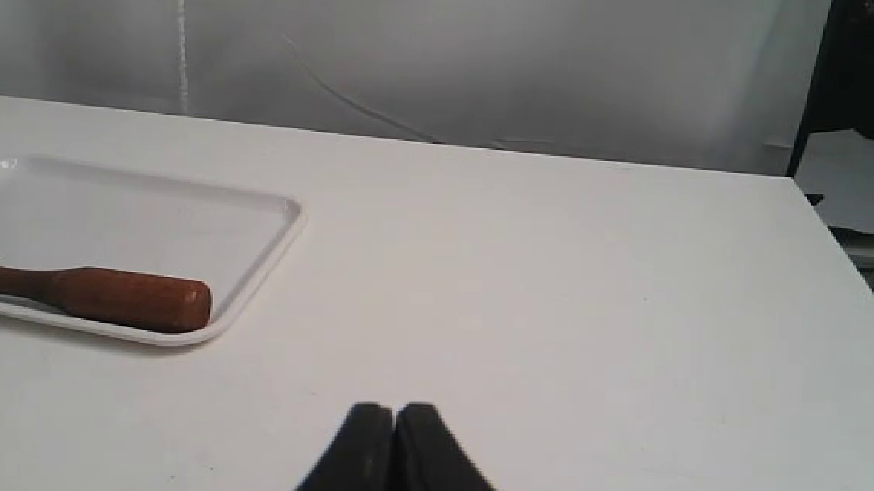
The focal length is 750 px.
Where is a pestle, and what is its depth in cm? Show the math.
Position in the image: (84, 291)
Endpoints: (79, 318), (85, 267)
Size in pixels = √((85 − 79)² + (318 − 267)²) = 51 px
True size ≈ 2.9 cm
Distance = focal length × true size ÷ size in pixels = 750 × 2.9 ÷ 51 = 42.6 cm
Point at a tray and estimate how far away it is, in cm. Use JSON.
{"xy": [94, 204], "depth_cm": 57.3}
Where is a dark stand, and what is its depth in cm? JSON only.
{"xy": [838, 87], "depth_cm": 77.1}
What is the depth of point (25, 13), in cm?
78.0
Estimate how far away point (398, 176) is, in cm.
65.3
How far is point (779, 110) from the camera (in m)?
0.752
